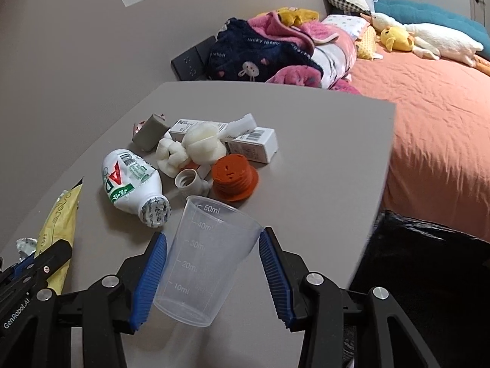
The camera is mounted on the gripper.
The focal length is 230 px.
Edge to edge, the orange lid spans 4 centimeters.
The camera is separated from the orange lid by 20 centimeters.
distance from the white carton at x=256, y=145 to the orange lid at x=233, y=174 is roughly 5 centimeters
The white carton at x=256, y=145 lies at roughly 23 centimeters from the camera.
